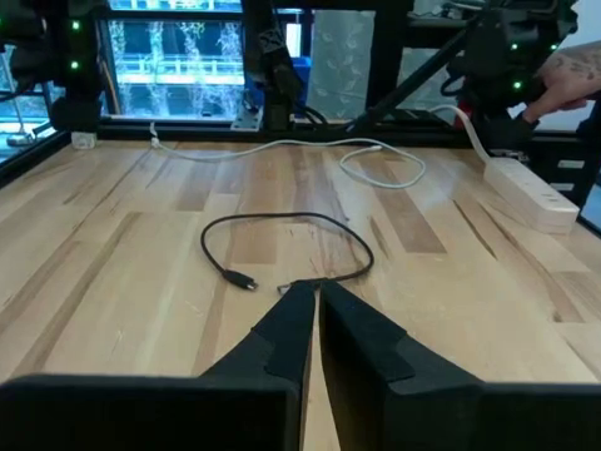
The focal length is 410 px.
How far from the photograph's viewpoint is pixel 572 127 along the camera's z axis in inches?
31.26

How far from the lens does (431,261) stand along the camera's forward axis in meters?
0.42

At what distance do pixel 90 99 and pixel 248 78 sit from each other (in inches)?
10.12

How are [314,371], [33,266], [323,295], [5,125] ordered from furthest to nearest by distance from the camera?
[5,125]
[33,266]
[314,371]
[323,295]

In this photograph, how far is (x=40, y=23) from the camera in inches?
18.84

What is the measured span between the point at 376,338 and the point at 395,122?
0.81 meters

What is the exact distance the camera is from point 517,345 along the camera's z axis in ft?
1.04

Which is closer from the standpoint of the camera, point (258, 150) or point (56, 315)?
point (56, 315)

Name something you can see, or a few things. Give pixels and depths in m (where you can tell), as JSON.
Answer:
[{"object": "white cable", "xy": [288, 143]}, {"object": "thin black looped USB cable", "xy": [239, 279]}, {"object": "white power strip", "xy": [527, 194], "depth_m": 0.515}]

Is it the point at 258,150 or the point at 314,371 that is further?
the point at 258,150

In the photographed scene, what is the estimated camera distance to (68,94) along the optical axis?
1.831 feet

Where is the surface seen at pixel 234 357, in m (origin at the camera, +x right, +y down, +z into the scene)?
(-0.011, 0.021, 0.064)

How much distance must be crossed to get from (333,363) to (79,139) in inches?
28.86

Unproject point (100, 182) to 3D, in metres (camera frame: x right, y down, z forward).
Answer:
(-0.282, -0.061, 0.555)

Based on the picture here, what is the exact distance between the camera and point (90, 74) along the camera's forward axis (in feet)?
1.80

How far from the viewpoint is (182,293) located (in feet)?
1.14

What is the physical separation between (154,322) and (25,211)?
27.8cm

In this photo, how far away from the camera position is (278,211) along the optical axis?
50.0cm
